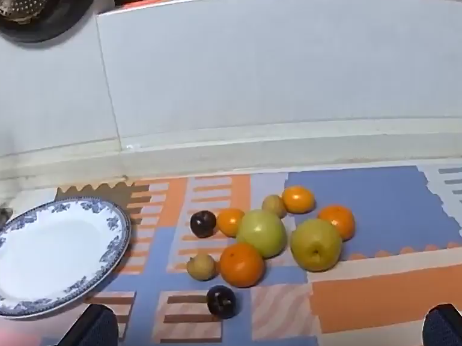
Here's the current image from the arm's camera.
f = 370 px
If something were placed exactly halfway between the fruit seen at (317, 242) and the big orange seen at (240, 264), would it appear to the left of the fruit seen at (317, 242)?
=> yes
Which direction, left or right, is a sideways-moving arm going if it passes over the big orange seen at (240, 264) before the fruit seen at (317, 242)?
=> right
